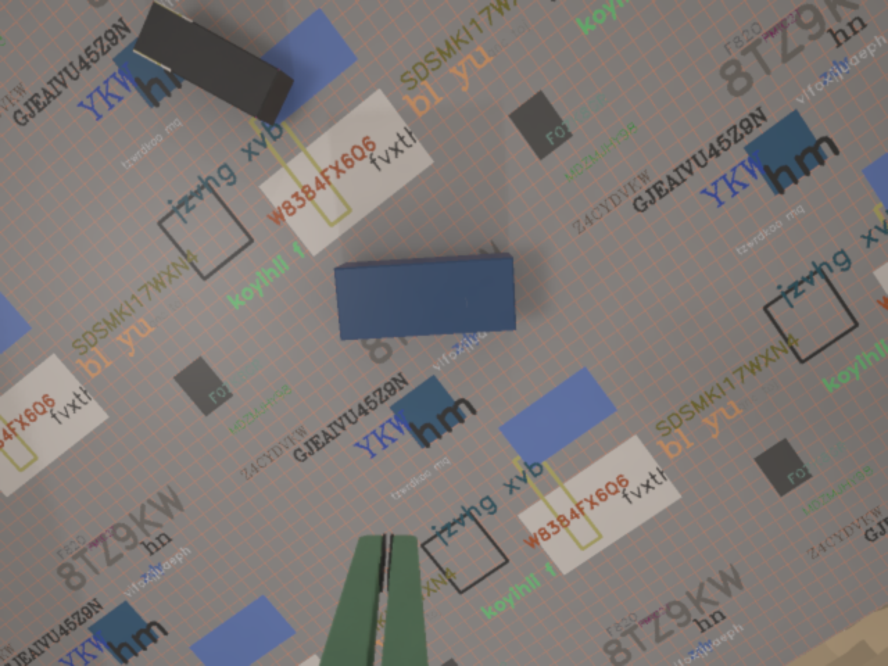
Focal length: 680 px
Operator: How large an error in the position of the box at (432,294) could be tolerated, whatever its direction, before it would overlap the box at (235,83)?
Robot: roughly 7.1 cm
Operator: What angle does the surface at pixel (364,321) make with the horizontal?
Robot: roughly 0°
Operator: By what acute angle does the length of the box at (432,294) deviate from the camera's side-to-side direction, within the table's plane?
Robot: roughly 4°
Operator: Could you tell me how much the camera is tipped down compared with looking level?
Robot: roughly 79°
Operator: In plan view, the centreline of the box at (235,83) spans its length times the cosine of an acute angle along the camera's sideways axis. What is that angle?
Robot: roughly 28°
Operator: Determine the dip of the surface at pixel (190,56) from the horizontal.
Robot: roughly 0°
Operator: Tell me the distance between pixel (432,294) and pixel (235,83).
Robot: roughly 12.2 cm
